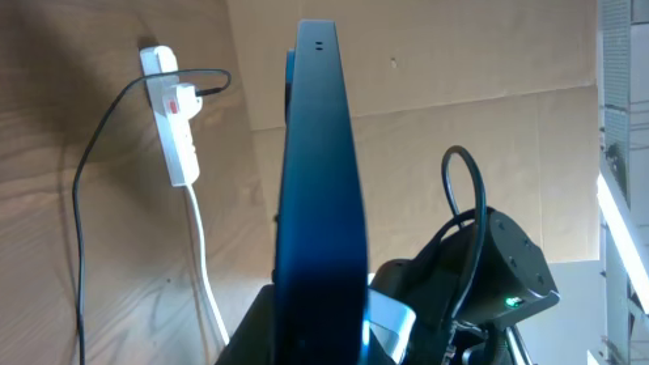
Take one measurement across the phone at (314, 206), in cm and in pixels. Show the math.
Real span ≈ 1.3 cm
Endpoints: (279, 206), (363, 206)
Apparent span = 363 − 279 = 84 px
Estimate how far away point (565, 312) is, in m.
3.493
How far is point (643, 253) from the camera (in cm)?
281.8
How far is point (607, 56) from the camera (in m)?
3.021
